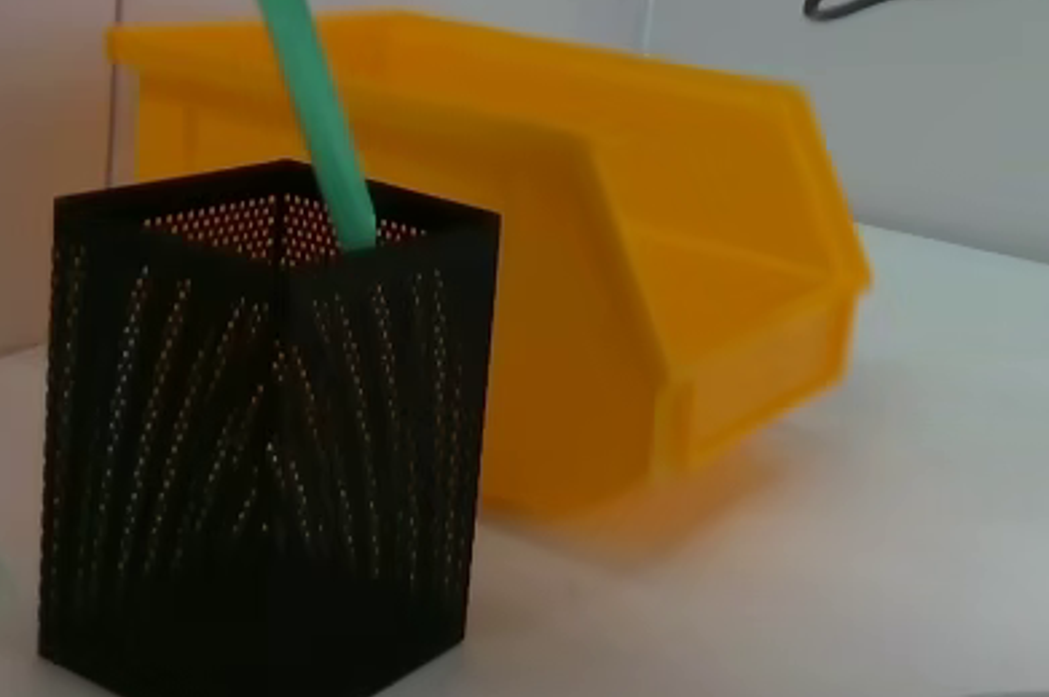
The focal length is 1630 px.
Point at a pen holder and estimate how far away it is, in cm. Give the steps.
Location: (261, 462)
Edge pixels: (47, 447), (479, 466)
Span in the image = √((479 - 47)² + (466 - 447)²) = 432 px
Physical span ≈ 9.5 cm
Distance = focal length × physical span / span in the image = 1630 × 9.5 / 432 = 35.8 cm
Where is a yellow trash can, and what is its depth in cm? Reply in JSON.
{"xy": [682, 282], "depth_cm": 56.7}
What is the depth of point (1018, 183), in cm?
85.7
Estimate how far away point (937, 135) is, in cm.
87.2
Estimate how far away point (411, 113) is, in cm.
46.2
